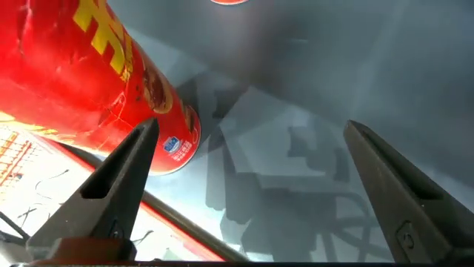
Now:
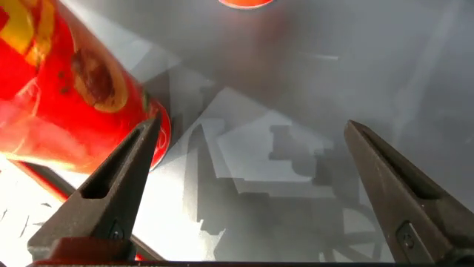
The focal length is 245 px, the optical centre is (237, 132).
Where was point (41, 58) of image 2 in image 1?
[128, 77]
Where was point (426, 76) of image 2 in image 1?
[423, 69]
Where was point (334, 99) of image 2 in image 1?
[341, 93]
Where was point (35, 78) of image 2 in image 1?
[124, 91]
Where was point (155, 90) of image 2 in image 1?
[186, 94]
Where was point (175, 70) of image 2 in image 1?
[200, 76]
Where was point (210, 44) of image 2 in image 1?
[229, 53]
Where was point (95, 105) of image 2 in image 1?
[154, 109]
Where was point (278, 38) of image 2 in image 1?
[289, 44]
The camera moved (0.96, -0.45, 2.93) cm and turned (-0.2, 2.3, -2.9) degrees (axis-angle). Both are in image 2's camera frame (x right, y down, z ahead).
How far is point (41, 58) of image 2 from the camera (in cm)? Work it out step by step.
In image 1: (128, 77)
Lens distortion: small
Without the rotation = (128, 77) rotated by (0.2, -2.3, 2.9) degrees = (119, 69)
Shift in x = 119 − 41 = 78 px
Pixels from centre = 119 − 237 = -118 px
Depth = (focal length × move right − pixels from centre × move ahead) ÷ shift = (245 × 0.96 − (-118) × 2.93) ÷ 78 = (235.2 − (-345.74)) ÷ 78 = 580.94 ÷ 78 = 7.4 cm
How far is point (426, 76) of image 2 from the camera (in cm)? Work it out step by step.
In image 1: (423, 69)
Lens distortion: small
Without the rotation = (423, 69) rotated by (0.2, -2.3, 2.9) degrees = (411, 79)
Shift in x = 411 − 426 = -15 px
Pixels from centre = 411 − 237 = 174 px
Depth = (focal length × move right − pixels from centre × move ahead) ÷ shift = (245 × 0.96 − 174 × 2.93) ÷ (-15) = (235.2 − 509.82) ÷ (-15) = -274.62 ÷ (-15) = 18.3 cm
